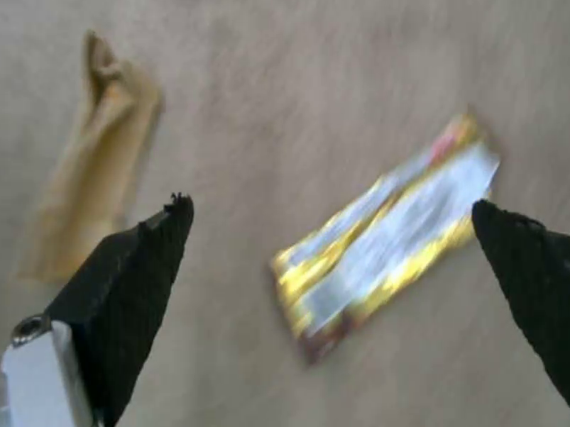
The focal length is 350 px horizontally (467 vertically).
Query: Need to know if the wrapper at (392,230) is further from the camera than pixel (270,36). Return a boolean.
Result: false
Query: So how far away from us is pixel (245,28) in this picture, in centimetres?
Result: about 39 centimetres
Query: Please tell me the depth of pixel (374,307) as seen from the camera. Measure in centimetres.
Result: about 28 centimetres
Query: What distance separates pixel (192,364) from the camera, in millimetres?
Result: about 311 millimetres
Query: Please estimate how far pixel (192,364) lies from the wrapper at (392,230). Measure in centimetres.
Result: about 19 centimetres
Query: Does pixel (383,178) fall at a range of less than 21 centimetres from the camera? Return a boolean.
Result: false
